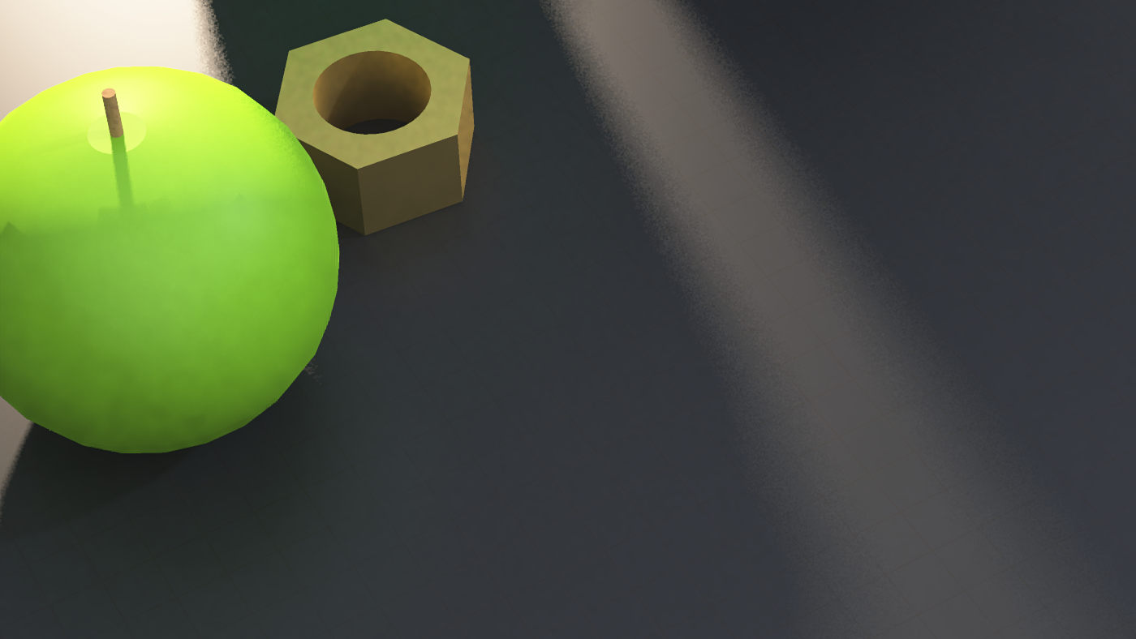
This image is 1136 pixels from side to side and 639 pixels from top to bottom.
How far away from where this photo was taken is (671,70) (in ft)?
1.999

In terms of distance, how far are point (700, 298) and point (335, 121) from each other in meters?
0.091

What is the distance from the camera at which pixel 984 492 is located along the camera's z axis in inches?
20.96

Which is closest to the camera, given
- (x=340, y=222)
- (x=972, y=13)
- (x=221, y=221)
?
(x=221, y=221)

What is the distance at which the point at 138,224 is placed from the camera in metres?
0.495

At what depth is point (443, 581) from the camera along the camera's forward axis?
1.712 feet

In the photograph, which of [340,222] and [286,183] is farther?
[340,222]

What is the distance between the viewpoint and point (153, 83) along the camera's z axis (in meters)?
0.515

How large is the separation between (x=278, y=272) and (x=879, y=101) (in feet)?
0.519

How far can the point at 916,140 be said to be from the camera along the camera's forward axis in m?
0.594

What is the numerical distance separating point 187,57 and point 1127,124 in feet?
0.676

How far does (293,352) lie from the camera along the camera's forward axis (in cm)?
51.7

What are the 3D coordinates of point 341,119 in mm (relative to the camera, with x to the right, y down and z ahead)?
(-49, -43, 597)

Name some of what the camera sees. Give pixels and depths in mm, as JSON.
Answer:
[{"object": "nut", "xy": [381, 89], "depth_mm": 595}]

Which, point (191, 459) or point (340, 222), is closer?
point (191, 459)

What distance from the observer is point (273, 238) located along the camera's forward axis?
506 mm

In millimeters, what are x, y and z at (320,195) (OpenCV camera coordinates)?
(-47, -23, 522)
